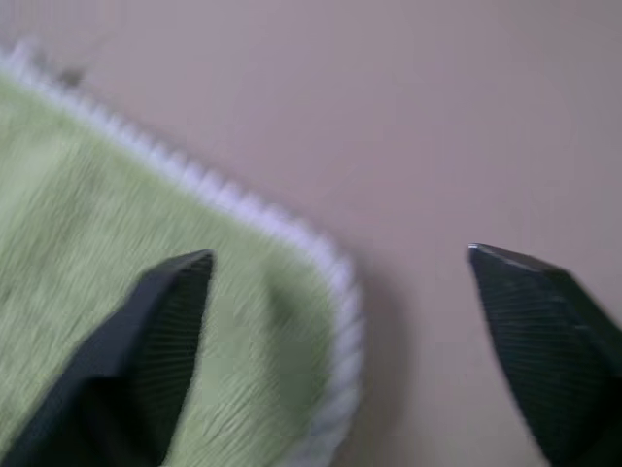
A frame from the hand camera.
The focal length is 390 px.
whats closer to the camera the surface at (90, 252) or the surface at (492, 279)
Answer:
the surface at (492, 279)
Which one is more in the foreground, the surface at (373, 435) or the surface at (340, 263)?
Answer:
the surface at (373, 435)
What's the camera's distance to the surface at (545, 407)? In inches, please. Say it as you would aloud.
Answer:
three inches
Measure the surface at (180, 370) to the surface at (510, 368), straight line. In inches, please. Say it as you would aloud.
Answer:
three inches
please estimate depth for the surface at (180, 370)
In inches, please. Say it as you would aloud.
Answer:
three inches
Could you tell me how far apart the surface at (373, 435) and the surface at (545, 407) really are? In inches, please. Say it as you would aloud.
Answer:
two inches
